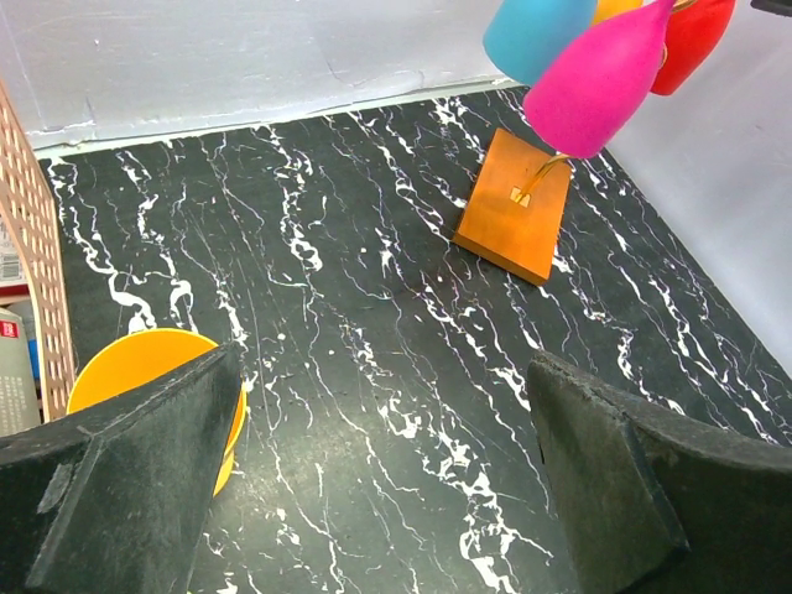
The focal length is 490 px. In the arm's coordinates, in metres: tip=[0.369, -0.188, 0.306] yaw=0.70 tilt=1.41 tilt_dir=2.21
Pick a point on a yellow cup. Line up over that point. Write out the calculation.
Yellow cup: at (155, 352)
Spot straight below the gripper: (269, 498)
Offset right in the picture ≈ -0.087 m
Offset up in the picture ≈ 0.052 m
Picture right, in the arm's axes = (cos(yaw), sin(yaw)) = (cos(0.70), sin(0.70)) = (0.765, 0.644)
Picture up, in the arm's axes = (-sin(yaw), cos(yaw)) = (-0.644, 0.765)
Move = offset right × picture right + offset up × picture up = -0.087 × (0.765, 0.644) + 0.052 × (-0.644, 0.765) = (-0.100, -0.016) m
Target = tip + move = (0.369, -0.188) + (-0.100, -0.016) = (0.269, -0.204) m
Distance to move = √((-0.100)² + (-0.016)²) = 0.101 m
Already lined up (within 0.02 m)? 0.101 ≥ 0.02, so no
